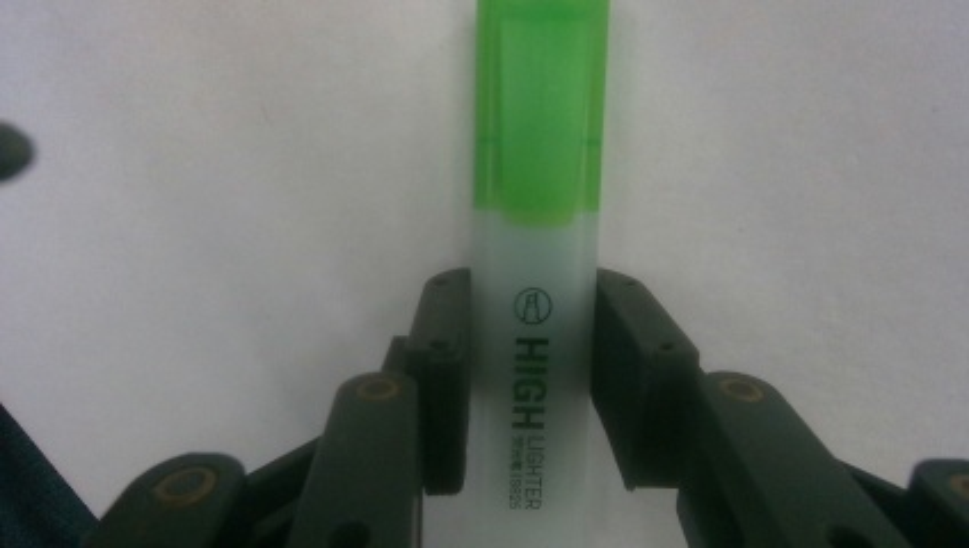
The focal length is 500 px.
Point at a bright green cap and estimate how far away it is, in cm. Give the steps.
Location: (540, 35)
Endpoints: (476, 110), (601, 113)
Apparent span = sqrt((601 - 476)^2 + (113 - 110)^2) = 125 px
Physical span: about 2.0 cm
Depth = focal length * physical span / apparent span = 500 * 2.0 / 125 = 8.0 cm
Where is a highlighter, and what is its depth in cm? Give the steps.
Location: (540, 76)
Endpoints: (471, 272), (595, 275)
Apparent span = sqrt((595 - 471)^2 + (275 - 272)^2) = 124 px
Physical span: about 2.1 cm
Depth = focal length * physical span / apparent span = 500 * 2.1 / 124 = 8.5 cm
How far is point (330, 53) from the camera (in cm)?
10.1
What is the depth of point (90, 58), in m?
0.10
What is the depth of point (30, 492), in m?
0.12
